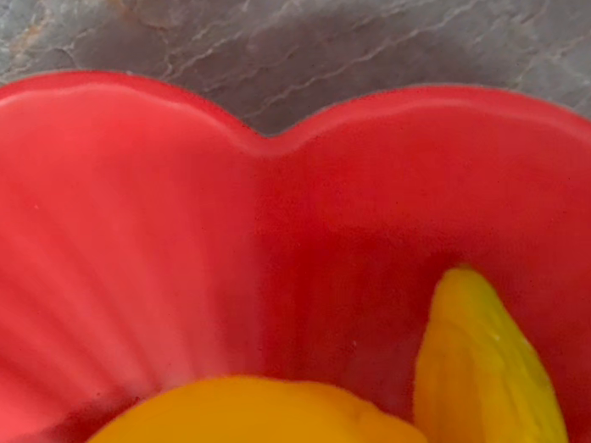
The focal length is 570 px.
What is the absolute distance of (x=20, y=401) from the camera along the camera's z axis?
0.131 meters

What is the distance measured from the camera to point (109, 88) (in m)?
0.098

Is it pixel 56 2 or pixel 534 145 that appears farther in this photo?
pixel 56 2

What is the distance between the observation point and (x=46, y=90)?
0.325 feet

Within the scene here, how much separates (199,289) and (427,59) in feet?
0.257

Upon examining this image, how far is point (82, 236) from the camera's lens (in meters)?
0.113

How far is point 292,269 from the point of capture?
0.116m

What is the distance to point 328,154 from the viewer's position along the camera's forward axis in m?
0.098

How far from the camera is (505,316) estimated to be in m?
0.105

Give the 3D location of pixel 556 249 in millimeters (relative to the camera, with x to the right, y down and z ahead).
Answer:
(45, 5, 102)

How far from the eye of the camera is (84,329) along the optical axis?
0.126 m

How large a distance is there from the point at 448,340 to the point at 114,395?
83 millimetres

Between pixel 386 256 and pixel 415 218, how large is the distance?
10 mm

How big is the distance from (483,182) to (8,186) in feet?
0.283

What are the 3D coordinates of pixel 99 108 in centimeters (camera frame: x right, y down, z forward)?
(-3.4, -1.8, 9.9)

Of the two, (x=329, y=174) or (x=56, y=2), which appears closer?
(x=329, y=174)

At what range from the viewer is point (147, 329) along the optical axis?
128 millimetres

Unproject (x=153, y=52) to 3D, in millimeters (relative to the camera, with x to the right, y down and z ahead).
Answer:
(-38, -42, 152)

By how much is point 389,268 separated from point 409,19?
0.217 ft

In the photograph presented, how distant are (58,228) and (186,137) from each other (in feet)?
0.113
